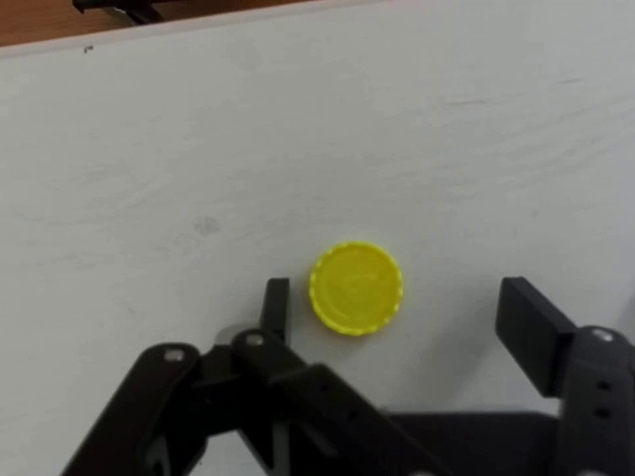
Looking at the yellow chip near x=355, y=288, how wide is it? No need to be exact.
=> 3 centimeters
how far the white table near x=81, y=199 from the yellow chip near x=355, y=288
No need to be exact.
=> 10 centimeters
